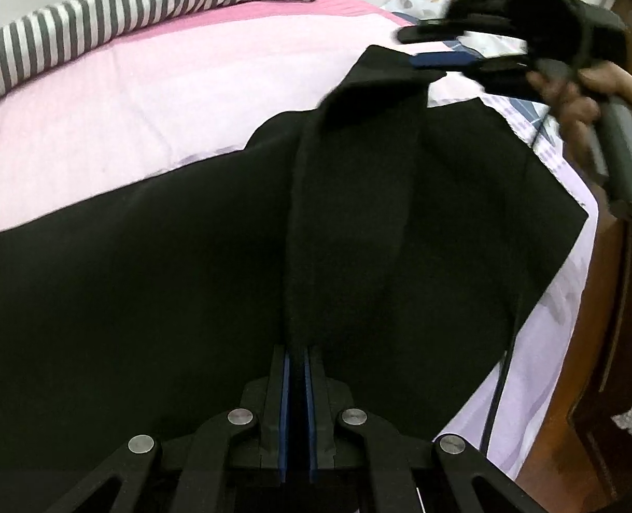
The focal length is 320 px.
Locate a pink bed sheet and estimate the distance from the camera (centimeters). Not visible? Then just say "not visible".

(168, 90), 22.3 centimetres

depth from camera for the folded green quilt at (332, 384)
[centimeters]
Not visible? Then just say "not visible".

not visible

